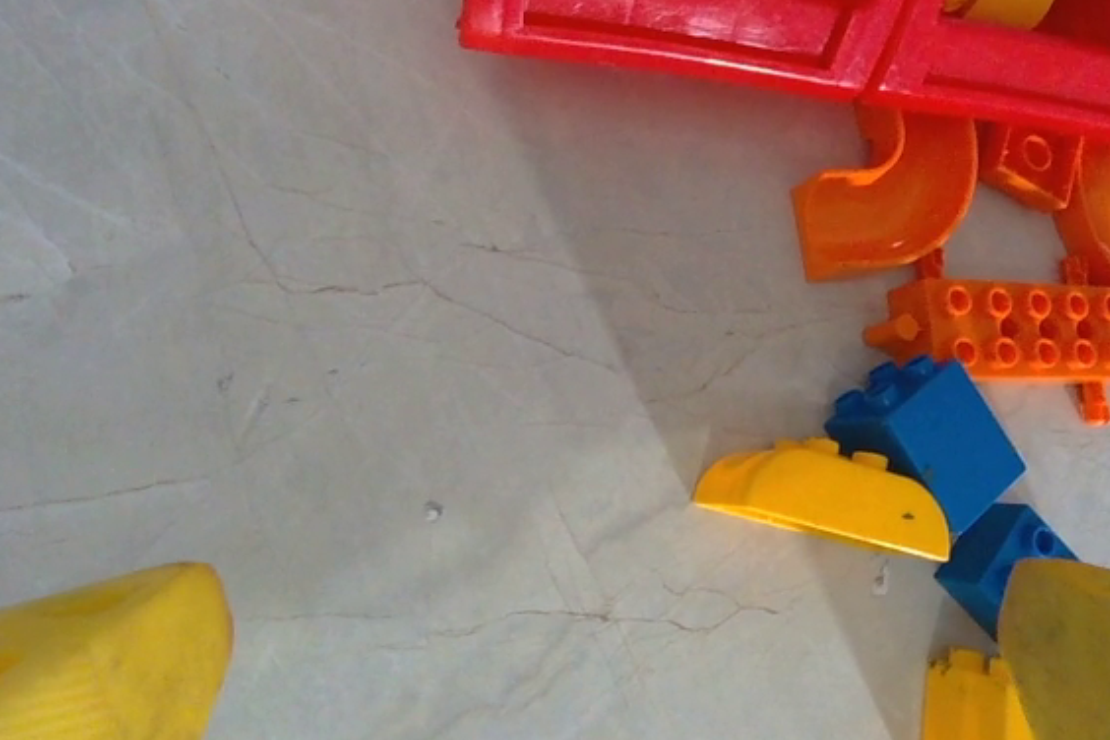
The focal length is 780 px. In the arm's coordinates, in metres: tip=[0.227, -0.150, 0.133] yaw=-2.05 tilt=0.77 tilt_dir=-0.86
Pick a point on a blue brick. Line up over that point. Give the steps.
Blue brick: pixel (929, 430)
Where the gripper would land: (456, 555)
Offset right in the image ≈ 0.123 m
Offset up in the image ≈ 0.032 m
Image right, in the arm's axes = (cos(yaw), sin(yaw)) = (cos(-2.05), sin(-2.05)) = (-0.461, -0.887)
Image up, in the arm's axes = (-sin(yaw), cos(yaw)) = (0.887, -0.461)
Move = offset right · image right + offset up · image up = 0.123 · (-0.461, -0.887) + 0.032 · (0.887, -0.461) = (-0.028, -0.124) m
New position = tip + move = (0.227, -0.150) + (-0.028, -0.124) = (0.199, -0.274) m
Distance to move = √((-0.028)² + (-0.124)²) = 0.127 m
Lined up already (within 0.02 m)? 0.127 ≥ 0.02, so no
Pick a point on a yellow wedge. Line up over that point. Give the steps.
Yellow wedge: pixel (825, 494)
Where the gripper would land: (456, 555)
Offset right in the image ≈ 0.088 m
Offset up in the image ≈ 0.015 m
Image right, in the arm's axes = (cos(yaw), sin(yaw)) = (cos(-2.05), sin(-2.05)) = (-0.461, -0.887)
Image up, in the arm's axes = (-sin(yaw), cos(yaw)) = (0.887, -0.461)
Move = offset right · image right + offset up · image up = 0.088 · (-0.461, -0.887) + 0.015 · (0.887, -0.461) = (-0.027, -0.085) m
New position = tip + move = (0.227, -0.150) + (-0.027, -0.085) = (0.200, -0.235) m
Distance to move = √((-0.027)² + (-0.085)²) = 0.089 m
Lined up already (within 0.02 m)? 0.089 ≥ 0.02, so no
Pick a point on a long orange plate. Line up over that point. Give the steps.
Long orange plate: pixel (1032, 331)
Where the gripper would land: (456, 555)
Offset right in the image ≈ 0.177 m
Offset up in the image ≈ 0.066 m
Image right, in the arm's axes = (cos(yaw), sin(yaw)) = (cos(-2.05), sin(-2.05)) = (-0.461, -0.887)
Image up, in the arm's axes = (-sin(yaw), cos(yaw)) = (0.887, -0.461)
Move = offset right · image right + offset up · image up = 0.177 · (-0.461, -0.887) + 0.066 · (0.887, -0.461) = (-0.023, -0.187) m
New position = tip + move = (0.227, -0.150) + (-0.023, -0.187) = (0.204, -0.337) m
Distance to move = √((-0.023)² + (-0.187)²) = 0.188 m
Lined up already (within 0.02 m)? 0.188 ≥ 0.02, so no
